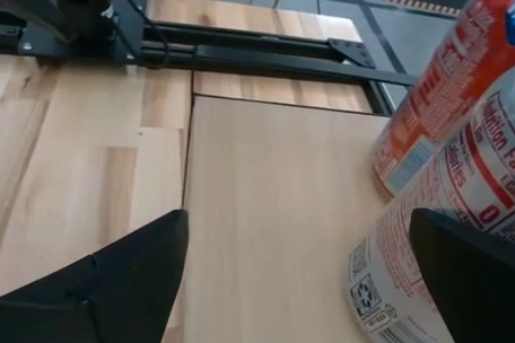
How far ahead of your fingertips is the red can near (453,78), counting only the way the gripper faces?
For the fingertips to be even with the red can near (453,78), the arm must advance 0.06 m.
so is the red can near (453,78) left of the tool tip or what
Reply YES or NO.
NO
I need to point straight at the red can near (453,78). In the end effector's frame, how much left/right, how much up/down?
The sideways and vertical offset from the gripper's axis to the red can near (453,78) is 0.07 m to the right and 0.03 m up.
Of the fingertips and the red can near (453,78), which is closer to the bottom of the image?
The fingertips are closer to the bottom edge than the red can near (453,78).
